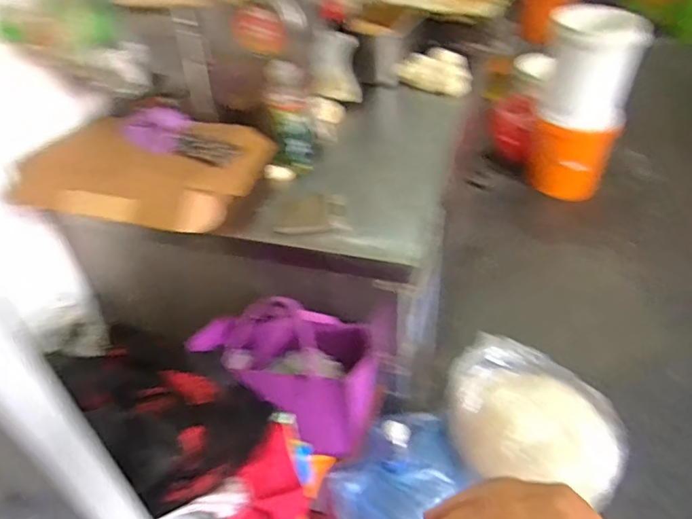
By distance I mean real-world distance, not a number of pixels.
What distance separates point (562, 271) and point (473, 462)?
1331 millimetres

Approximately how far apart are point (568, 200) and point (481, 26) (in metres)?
1.142

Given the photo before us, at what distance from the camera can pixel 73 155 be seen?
104.3 centimetres

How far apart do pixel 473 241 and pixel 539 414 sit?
4.471 ft

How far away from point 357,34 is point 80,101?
639 millimetres

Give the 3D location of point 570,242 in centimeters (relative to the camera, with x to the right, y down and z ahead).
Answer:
(89.6, -6.9, 212.6)

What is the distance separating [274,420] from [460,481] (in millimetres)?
452

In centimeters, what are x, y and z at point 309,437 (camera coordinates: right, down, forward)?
(-6.7, 32.5, 97.4)

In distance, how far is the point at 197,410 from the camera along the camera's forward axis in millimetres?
737

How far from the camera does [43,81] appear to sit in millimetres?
1065

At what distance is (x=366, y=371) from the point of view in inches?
39.48

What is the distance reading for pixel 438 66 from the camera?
143.0cm

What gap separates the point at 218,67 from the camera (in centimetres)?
114.7

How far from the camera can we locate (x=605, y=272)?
6.752 feet

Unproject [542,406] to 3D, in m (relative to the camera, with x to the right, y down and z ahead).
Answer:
(0.404, 0.303, 1.096)

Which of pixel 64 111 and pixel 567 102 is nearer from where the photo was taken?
pixel 64 111

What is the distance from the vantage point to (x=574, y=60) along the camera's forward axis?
6.842 ft

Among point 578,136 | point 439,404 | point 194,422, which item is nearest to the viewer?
point 194,422

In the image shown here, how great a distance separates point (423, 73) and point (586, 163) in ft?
3.759

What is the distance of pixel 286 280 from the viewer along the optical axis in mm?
1090

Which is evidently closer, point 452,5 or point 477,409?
point 477,409

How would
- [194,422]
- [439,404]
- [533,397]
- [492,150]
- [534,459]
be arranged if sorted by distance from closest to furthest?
[194,422] < [534,459] < [533,397] < [439,404] < [492,150]

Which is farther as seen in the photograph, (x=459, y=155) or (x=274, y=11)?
(x=459, y=155)
